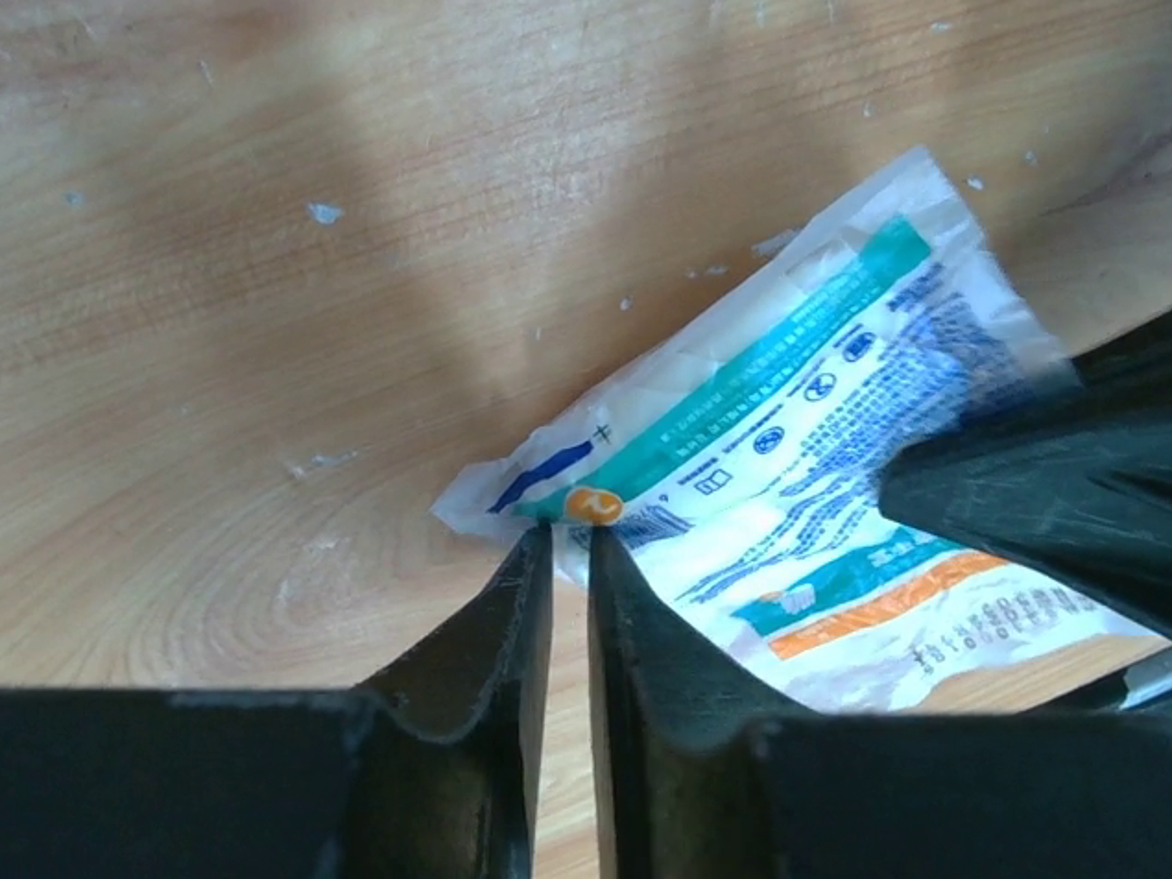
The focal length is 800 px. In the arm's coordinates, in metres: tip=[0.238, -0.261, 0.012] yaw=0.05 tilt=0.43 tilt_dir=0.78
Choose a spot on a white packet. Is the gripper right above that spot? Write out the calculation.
White packet: pixel (873, 342)
Going straight down, the gripper lands at: (561, 531)
Offset right in the image ≈ 0.040 m
Offset up in the image ≈ 0.046 m
Image right, in the arm's axes = (cos(yaw), sin(yaw)) = (cos(0.05), sin(0.05)) = (0.999, 0.050)
Image up, in the arm's axes = (-sin(yaw), cos(yaw)) = (-0.050, 0.999)
Move = offset right × image right + offset up × image up = 0.040 × (0.999, 0.050) + 0.046 × (-0.050, 0.999) = (0.038, 0.048) m
Goal = tip + move = (0.238, -0.261) + (0.038, 0.048) = (0.276, -0.213) m
Distance to move = √(0.038² + 0.048²) = 0.061 m
Lined up (within 0.02 m)? 0.061 ≥ 0.02, so no
